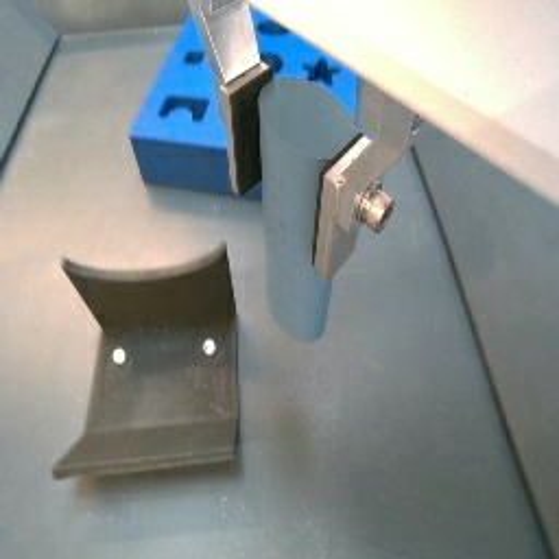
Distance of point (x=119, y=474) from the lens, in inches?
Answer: About 10.0 inches.
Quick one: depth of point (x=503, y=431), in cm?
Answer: That's 26.1 centimetres.
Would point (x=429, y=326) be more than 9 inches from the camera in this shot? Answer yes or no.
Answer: yes
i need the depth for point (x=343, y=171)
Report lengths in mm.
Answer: 110 millimetres from the camera.
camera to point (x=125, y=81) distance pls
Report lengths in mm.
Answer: Close to 480 millimetres.
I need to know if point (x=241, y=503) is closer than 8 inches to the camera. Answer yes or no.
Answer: no
